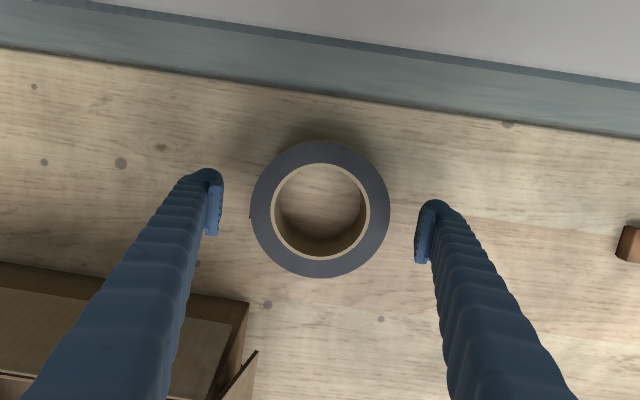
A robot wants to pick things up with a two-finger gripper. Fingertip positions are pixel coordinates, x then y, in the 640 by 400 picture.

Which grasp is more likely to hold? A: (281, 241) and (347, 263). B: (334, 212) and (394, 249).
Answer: B

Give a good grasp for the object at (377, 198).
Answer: [[244, 202], [293, 204]]

